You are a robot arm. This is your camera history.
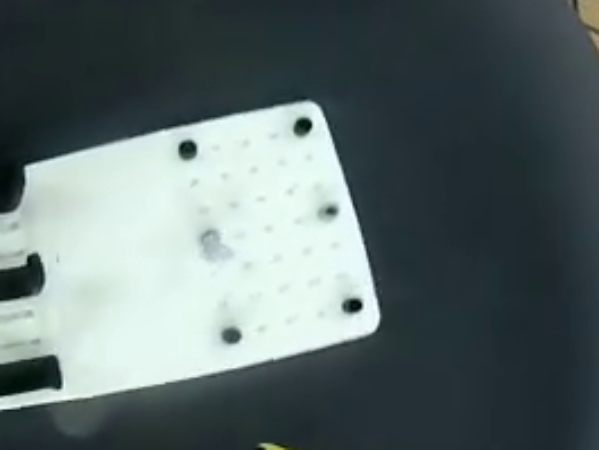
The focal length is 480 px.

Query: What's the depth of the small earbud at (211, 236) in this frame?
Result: I'd say 26.8 centimetres.
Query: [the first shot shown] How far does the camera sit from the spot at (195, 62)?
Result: Close to 32.7 centimetres.
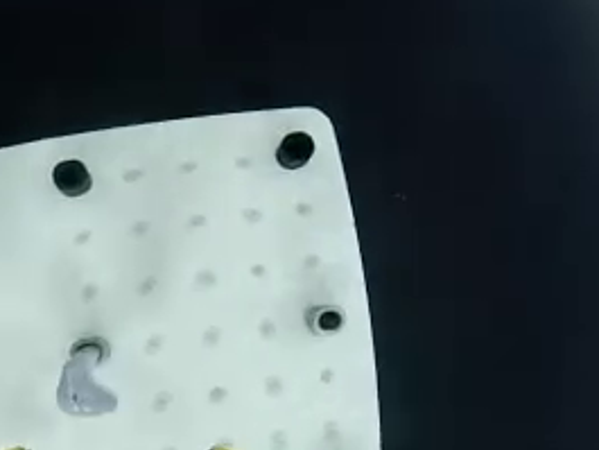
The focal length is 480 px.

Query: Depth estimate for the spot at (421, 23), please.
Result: I'd say 21.9 centimetres.
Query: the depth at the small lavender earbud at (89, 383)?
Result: It's about 11.8 centimetres away.
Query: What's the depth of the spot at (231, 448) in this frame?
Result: Close to 15.0 centimetres.
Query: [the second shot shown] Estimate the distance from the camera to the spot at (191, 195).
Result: 16.4 centimetres, roughly.
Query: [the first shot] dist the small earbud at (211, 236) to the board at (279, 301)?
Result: roughly 6.3 centimetres
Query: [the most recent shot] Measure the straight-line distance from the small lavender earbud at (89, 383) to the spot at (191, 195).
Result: About 7.4 centimetres.
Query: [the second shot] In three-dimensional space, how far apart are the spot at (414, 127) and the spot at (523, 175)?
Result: Straight line: 6.3 centimetres.
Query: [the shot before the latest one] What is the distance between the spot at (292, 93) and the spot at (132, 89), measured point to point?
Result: Somewhere around 11.3 centimetres.
